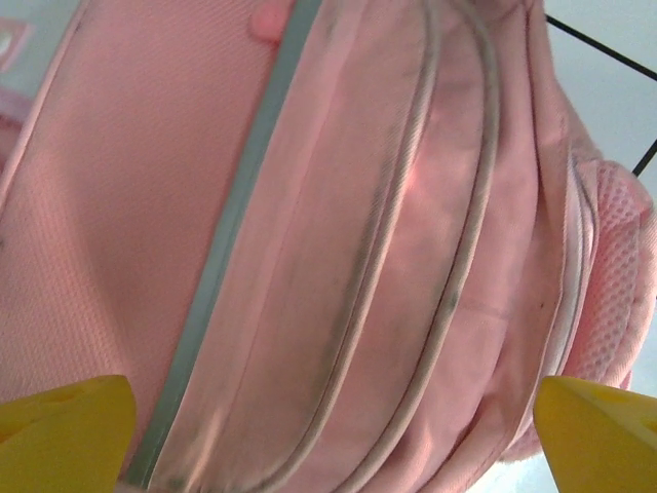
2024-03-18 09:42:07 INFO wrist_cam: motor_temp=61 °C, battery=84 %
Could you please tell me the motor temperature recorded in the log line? 61 °C
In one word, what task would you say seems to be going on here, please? Grasping
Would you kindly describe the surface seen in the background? A pale, whitish surface with dark lines
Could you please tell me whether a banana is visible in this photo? No, there is no banana visible.
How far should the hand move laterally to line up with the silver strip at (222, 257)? Left by 3.9cm
